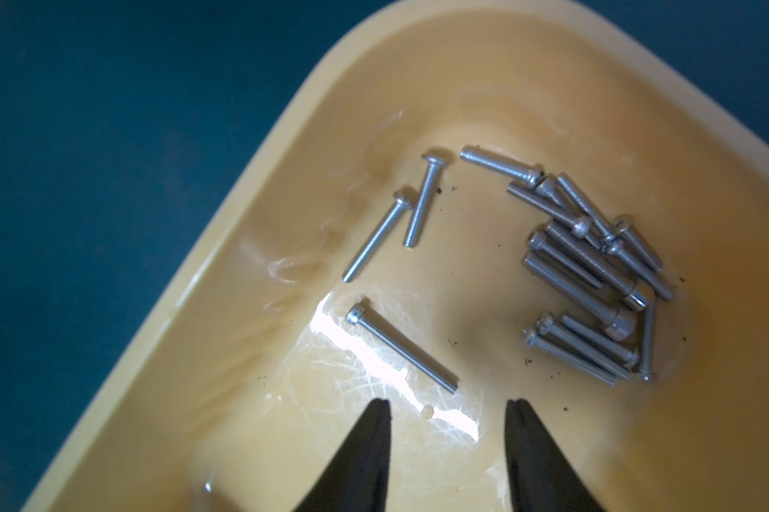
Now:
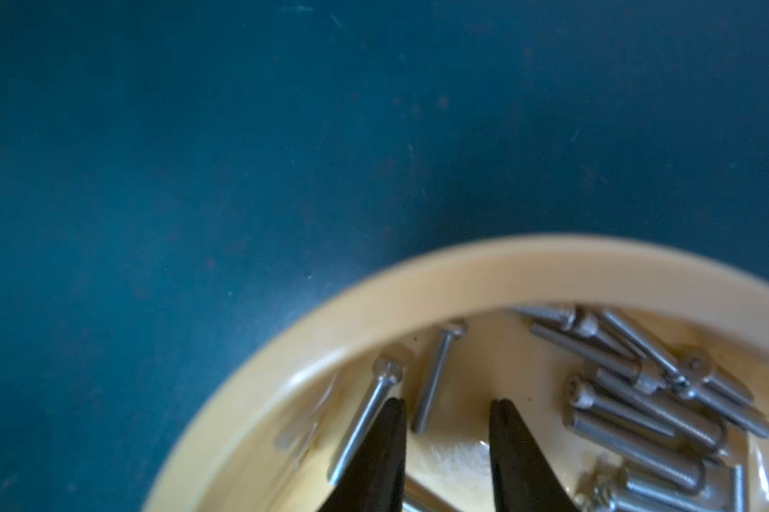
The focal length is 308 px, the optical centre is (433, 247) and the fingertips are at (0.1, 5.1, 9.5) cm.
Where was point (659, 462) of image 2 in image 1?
[586, 301]
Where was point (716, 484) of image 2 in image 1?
[628, 324]
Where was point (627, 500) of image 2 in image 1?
[560, 328]
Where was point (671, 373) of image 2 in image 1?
[602, 235]
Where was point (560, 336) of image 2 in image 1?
[525, 193]
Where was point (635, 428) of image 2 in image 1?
[572, 275]
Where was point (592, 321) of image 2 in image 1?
[550, 183]
